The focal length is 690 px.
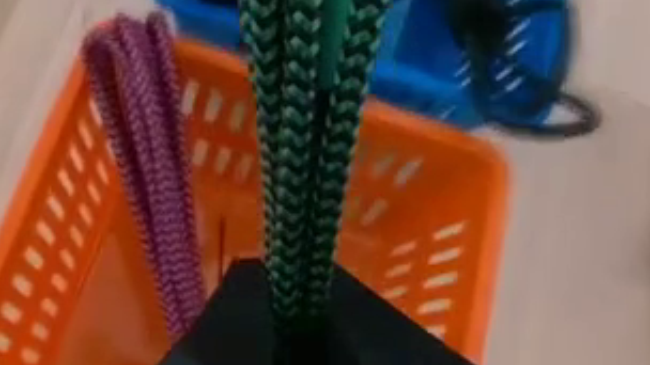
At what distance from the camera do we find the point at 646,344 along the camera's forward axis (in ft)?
0.805

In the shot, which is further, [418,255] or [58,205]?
[418,255]

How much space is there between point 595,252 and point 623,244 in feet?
0.038

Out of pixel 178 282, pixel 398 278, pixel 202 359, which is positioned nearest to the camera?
pixel 202 359

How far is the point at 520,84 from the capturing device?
0.656 ft

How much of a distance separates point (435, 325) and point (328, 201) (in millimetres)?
113

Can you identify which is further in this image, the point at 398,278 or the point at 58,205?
the point at 398,278

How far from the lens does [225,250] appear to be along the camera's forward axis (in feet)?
0.703

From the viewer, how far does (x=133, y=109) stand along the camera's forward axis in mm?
159

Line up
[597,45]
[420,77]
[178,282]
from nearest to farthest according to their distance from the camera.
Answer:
1. [178,282]
2. [420,77]
3. [597,45]

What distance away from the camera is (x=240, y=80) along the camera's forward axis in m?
0.177

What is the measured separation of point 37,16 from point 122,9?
0.096 feet

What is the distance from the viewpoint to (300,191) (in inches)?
3.12

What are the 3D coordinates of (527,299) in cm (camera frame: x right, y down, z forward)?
(6.5, 3.9, 23.9)

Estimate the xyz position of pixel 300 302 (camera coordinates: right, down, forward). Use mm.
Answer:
(-3, 15, 85)

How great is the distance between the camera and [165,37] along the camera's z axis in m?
0.165

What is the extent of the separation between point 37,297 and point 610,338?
0.183 m

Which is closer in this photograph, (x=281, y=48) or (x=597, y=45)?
(x=281, y=48)

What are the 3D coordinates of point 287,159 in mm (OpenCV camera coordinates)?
(-4, -3, 77)

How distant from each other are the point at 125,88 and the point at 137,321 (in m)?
0.074

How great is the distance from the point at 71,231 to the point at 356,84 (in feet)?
0.422

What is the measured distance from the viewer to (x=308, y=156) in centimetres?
7.8

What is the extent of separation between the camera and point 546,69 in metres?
0.198
